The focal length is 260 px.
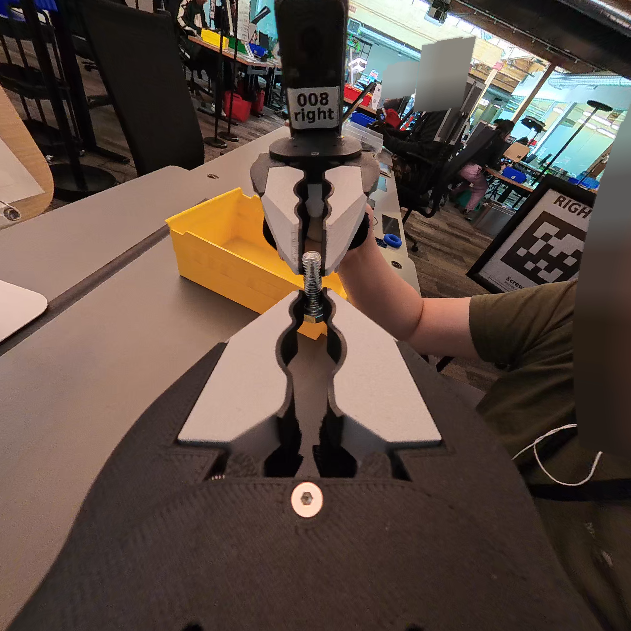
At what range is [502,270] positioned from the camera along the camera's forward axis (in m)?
0.76

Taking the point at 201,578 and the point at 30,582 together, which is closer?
the point at 201,578

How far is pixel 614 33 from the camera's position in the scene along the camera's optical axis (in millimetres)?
4002

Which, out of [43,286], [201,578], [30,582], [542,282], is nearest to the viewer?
[201,578]

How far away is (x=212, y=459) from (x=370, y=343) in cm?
6.0

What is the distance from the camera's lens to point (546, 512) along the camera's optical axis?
29.5cm

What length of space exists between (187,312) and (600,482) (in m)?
0.53

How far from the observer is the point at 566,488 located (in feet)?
0.93

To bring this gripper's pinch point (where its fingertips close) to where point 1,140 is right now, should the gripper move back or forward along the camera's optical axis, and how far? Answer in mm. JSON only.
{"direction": "forward", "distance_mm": 100}

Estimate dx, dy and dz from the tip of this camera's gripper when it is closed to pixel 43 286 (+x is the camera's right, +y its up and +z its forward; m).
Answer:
(-0.374, 0.025, 0.212)

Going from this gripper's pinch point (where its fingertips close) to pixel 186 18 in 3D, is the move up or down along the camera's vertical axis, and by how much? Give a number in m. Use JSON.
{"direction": "up", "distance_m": 3.560}

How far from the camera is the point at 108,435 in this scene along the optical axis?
0.27 m

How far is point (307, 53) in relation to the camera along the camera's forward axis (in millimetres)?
175

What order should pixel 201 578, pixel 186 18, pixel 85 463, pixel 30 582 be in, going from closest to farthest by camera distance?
1. pixel 201 578
2. pixel 30 582
3. pixel 85 463
4. pixel 186 18

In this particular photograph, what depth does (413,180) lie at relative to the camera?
2.01 metres

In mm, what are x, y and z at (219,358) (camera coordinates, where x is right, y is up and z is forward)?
(-32, -14, 89)

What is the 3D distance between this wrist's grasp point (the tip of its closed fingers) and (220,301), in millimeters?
337

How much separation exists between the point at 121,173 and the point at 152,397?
95.06 inches

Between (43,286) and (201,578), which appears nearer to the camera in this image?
(201,578)

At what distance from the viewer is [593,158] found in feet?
14.79

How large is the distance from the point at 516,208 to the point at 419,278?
332.7 cm

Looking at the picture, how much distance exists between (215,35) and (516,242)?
4.42m

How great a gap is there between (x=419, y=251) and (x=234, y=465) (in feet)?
9.63

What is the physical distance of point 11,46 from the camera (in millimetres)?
2190

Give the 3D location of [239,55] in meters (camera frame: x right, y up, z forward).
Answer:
(-0.954, 3.244, 3.306)

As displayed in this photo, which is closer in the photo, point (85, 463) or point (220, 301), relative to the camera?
point (85, 463)

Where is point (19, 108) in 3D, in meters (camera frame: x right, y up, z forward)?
(-2.408, 1.685, 2.157)
